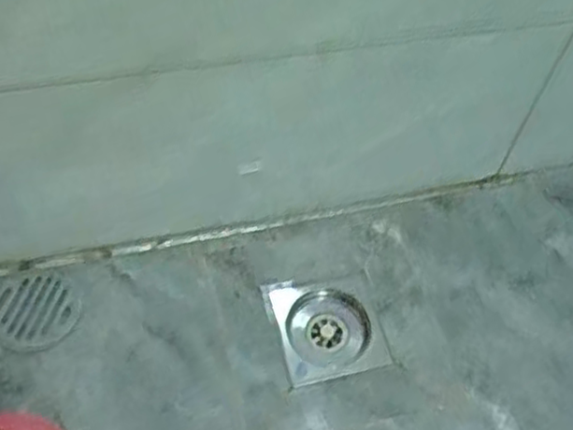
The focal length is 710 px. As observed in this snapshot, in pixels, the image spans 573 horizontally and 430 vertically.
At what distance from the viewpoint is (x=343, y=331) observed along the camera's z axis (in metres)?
0.683

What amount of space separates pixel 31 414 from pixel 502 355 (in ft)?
1.373

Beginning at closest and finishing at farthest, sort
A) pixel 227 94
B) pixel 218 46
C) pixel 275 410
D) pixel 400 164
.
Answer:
1. pixel 218 46
2. pixel 227 94
3. pixel 275 410
4. pixel 400 164

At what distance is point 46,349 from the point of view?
2.062ft

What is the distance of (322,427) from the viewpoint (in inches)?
24.19

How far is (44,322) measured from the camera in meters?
0.637

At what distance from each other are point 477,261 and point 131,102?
379 mm

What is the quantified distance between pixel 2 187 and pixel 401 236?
37.8 cm

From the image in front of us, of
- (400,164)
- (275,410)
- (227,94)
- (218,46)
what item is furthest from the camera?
(400,164)

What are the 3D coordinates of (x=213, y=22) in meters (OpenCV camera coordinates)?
(-0.049, -0.131, 0.487)

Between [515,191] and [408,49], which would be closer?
[408,49]

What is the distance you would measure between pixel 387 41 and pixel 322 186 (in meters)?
0.194

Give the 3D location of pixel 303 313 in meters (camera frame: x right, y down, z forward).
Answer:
(0.016, 0.095, 0.689)

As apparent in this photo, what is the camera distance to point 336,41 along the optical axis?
526 mm

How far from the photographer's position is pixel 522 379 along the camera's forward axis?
2.135 ft

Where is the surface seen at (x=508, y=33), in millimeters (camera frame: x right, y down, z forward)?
(184, -150, 584)

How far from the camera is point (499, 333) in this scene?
0.676m

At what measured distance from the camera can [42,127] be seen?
1.784 feet

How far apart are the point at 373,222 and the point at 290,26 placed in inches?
11.00

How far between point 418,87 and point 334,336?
246 mm

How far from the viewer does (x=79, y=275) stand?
0.663 m

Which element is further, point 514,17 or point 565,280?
point 565,280

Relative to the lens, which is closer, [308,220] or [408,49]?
[408,49]
